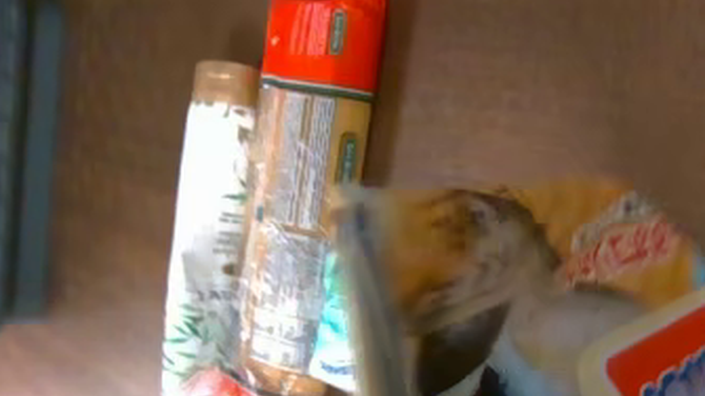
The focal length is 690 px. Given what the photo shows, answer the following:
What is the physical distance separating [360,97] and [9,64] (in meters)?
0.42

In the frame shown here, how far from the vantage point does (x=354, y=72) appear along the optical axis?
1.269 feet

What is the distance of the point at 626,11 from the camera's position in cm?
29.9

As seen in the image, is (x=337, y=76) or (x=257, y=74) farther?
(x=257, y=74)

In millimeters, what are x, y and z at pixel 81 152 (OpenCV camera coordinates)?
(-246, -41, 657)

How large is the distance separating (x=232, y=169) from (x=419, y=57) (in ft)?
0.46

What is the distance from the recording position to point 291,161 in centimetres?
39.4

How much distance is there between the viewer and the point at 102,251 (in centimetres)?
61.9

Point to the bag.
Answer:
[642,382]

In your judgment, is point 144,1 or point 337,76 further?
point 144,1

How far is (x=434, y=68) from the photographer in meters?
0.38

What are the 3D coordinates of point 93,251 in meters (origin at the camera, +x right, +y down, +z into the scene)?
(-0.227, 0.048, 0.631)

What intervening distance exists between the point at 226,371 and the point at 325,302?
92 mm

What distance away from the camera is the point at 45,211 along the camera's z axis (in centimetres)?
70.1

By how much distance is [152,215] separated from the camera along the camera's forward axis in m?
0.56

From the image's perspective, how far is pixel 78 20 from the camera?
67.6 centimetres

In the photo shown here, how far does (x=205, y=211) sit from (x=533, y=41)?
22.3cm

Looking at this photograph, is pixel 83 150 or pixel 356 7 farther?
pixel 83 150
